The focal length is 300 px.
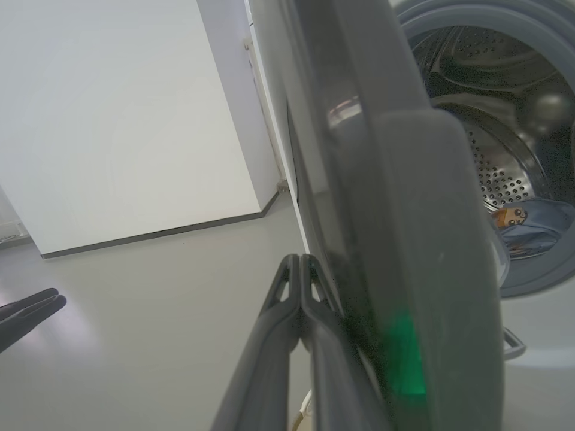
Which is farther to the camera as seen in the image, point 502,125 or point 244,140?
point 244,140

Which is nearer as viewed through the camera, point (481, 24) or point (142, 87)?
point (481, 24)

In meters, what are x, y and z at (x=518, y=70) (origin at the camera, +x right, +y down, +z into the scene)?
(0.399, -0.250, 0.511)

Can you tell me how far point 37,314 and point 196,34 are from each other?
1653 mm

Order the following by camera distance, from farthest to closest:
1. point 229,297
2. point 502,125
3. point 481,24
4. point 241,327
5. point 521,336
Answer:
point 229,297, point 241,327, point 502,125, point 521,336, point 481,24

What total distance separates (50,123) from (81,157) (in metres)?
0.249

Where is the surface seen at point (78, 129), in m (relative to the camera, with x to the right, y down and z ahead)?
(-1.298, -0.532, 1.855)

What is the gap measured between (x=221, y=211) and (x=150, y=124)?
66.9 centimetres

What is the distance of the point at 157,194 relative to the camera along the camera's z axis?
199.9 centimetres

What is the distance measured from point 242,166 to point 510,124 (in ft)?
4.781

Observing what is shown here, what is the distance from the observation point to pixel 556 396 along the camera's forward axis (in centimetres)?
29.0

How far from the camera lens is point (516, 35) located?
0.237m

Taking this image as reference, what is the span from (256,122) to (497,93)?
1.560 meters

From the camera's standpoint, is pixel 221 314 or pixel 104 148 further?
pixel 104 148

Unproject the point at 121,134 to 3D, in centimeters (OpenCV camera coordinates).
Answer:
(-104.2, -50.6, 188.4)

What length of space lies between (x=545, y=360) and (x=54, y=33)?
7.586 feet

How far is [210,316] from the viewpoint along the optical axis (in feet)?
3.442

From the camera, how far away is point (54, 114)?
1817 millimetres

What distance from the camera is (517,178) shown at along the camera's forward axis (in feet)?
1.855

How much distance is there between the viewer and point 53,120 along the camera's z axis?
183.0 cm

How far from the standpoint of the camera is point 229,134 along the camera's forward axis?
1.770 meters

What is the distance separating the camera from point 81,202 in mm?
1987

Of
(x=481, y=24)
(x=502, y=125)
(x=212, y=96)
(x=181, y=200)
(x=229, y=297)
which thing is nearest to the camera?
(x=481, y=24)
